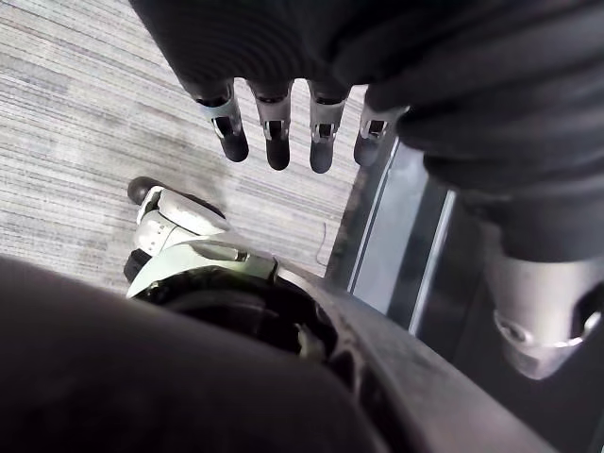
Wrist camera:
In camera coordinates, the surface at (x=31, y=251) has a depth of 19.5 in.
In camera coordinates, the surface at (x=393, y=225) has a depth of 23.6 in.
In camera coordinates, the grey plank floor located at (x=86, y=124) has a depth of 19.6 in.
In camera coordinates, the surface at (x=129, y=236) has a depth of 21.6 in.
